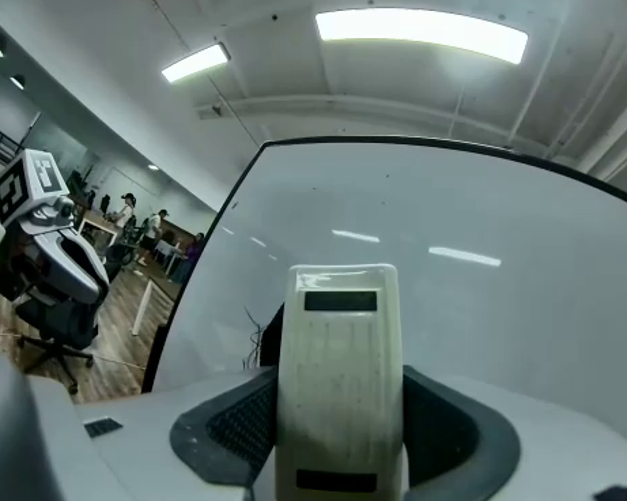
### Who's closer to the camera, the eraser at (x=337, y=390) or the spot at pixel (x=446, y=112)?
eraser at (x=337, y=390)

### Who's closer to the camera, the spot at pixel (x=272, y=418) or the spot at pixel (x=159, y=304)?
spot at pixel (x=272, y=418)

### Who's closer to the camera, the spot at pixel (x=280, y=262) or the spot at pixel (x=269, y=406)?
spot at pixel (x=269, y=406)

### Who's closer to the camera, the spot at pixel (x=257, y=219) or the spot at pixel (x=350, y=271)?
spot at pixel (x=350, y=271)

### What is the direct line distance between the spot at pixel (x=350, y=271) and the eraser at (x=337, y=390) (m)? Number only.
0.052

